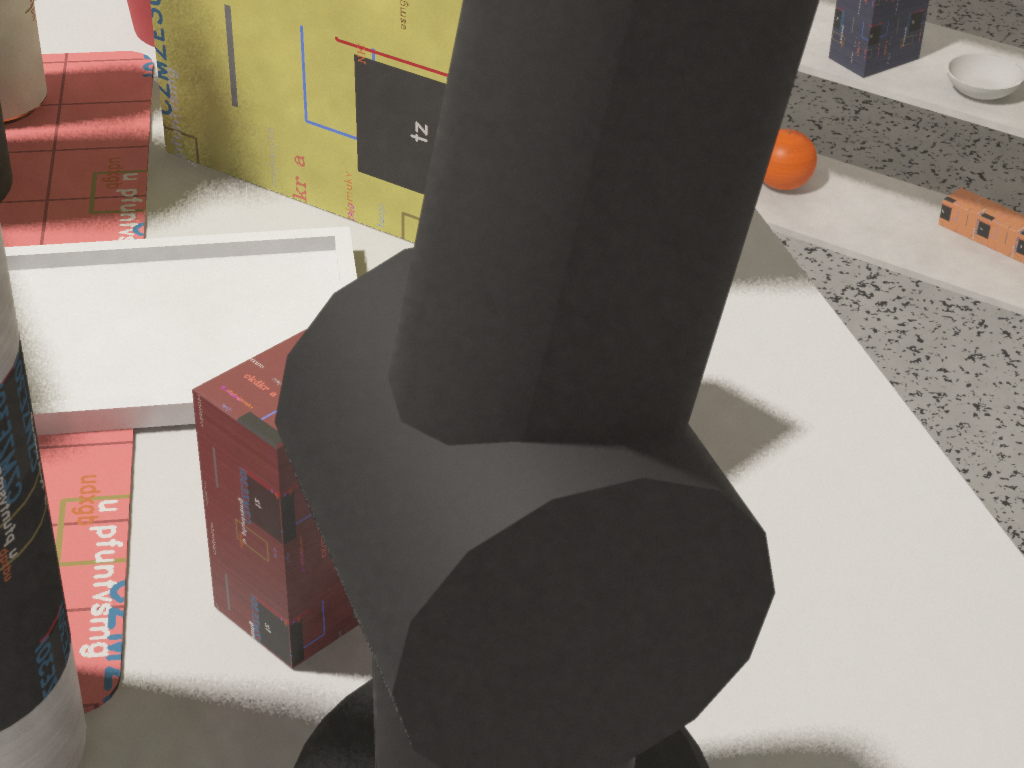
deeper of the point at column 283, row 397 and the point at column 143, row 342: the point at column 143, row 342
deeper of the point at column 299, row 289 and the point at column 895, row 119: the point at column 895, row 119
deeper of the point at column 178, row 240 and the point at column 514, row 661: the point at column 178, row 240
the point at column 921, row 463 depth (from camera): 69 centimetres
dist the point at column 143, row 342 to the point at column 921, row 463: 31 centimetres
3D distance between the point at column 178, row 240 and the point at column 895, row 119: 205 centimetres
